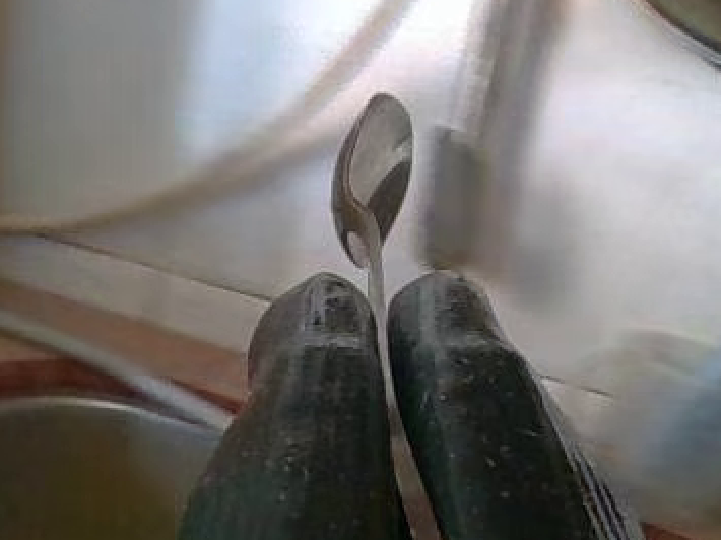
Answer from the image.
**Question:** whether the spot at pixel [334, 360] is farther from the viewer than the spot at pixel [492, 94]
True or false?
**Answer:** False.

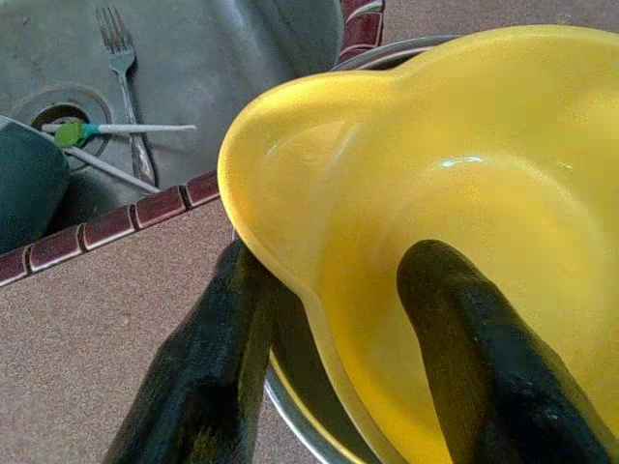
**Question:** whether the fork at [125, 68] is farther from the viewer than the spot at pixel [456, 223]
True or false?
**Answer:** True.

